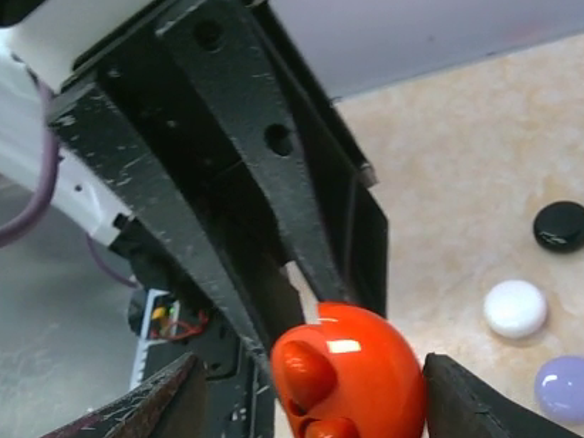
Input: How much further along its pointing direction must the tool tip go to reach the level of the black disc? Use centimeters. Format: JSON
Output: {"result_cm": 26.1}
Input: Which side would I find the black disc on relative to my fingers, left or right? Format: JSON
Output: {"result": "right"}
